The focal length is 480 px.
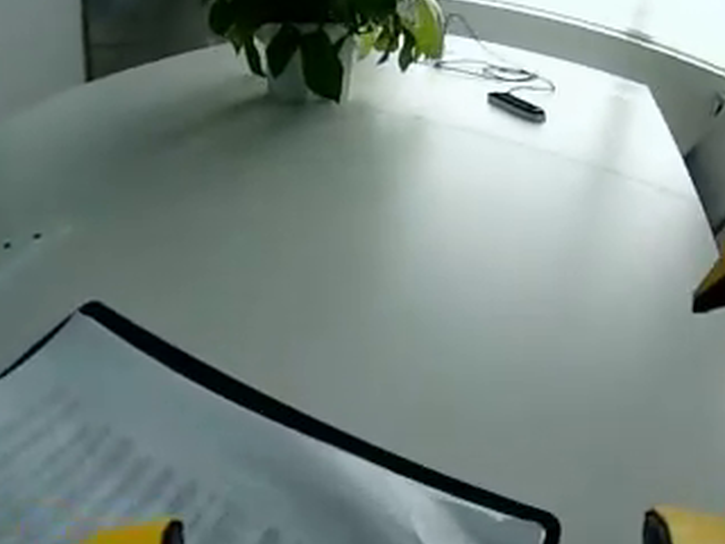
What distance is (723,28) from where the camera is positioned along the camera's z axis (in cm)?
145.0

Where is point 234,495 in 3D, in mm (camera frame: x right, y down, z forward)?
(-58, 95, 187)

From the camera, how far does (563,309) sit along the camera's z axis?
0.317 metres

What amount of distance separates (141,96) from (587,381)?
32.09 inches

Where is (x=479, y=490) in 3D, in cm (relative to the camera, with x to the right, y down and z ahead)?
(5.3, 10.1, 20.0)

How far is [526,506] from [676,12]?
2.239 meters

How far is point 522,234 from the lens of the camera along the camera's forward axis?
398 mm

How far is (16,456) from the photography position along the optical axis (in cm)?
18.3

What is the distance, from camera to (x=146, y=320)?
0.286 meters

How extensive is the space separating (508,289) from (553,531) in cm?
18.6

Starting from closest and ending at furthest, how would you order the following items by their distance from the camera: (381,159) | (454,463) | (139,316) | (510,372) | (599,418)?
(454,463), (599,418), (510,372), (139,316), (381,159)

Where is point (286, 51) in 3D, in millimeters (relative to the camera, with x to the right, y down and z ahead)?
(-106, -296, 588)

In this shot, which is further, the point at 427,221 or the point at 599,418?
the point at 427,221

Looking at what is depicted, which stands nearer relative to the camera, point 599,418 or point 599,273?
point 599,418

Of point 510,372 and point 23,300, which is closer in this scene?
point 510,372

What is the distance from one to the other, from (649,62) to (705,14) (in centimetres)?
38.8

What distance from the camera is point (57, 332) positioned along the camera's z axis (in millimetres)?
270

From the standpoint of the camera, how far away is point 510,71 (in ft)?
3.532

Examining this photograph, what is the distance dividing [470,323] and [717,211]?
665 mm

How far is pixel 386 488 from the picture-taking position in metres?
0.189

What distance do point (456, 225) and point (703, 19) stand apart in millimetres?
2066

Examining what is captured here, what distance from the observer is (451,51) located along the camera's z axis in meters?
1.262

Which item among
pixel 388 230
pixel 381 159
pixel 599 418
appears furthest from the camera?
pixel 381 159
